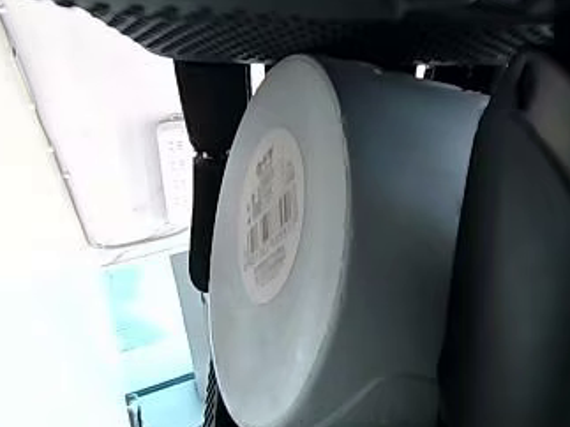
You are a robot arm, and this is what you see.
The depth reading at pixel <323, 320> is 2.4 in.
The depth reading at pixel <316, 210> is 2.6 in.
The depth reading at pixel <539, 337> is 1.8 in.
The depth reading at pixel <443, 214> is 2.5 in.
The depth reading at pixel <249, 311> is 3.3 in.
